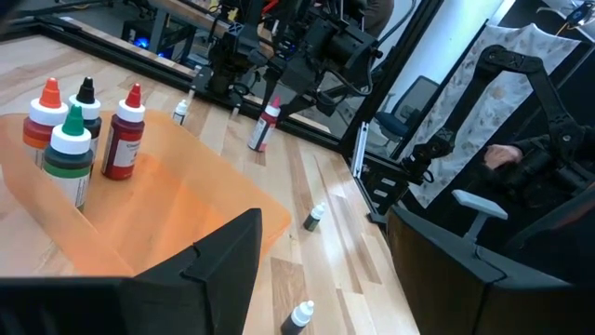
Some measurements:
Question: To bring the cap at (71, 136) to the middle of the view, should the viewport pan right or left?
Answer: Left

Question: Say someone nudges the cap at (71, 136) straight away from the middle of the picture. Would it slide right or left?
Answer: Left

